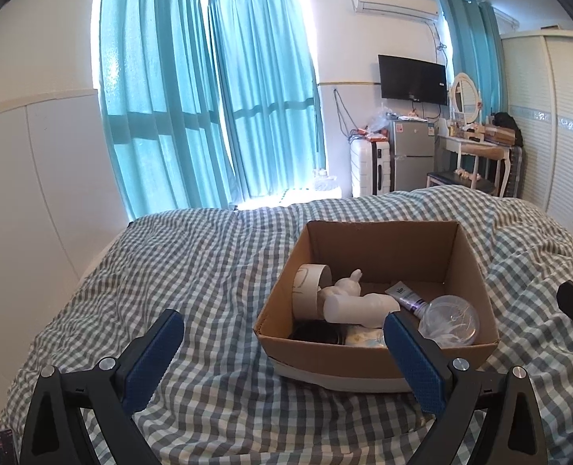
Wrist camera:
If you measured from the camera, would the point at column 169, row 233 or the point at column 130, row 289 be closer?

The point at column 130, row 289

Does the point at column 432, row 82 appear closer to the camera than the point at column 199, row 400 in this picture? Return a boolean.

False

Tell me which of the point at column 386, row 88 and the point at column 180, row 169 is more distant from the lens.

The point at column 386, row 88

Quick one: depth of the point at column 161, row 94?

Approx. 107.7 cm

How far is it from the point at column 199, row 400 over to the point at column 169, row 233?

Approx. 45.3 cm

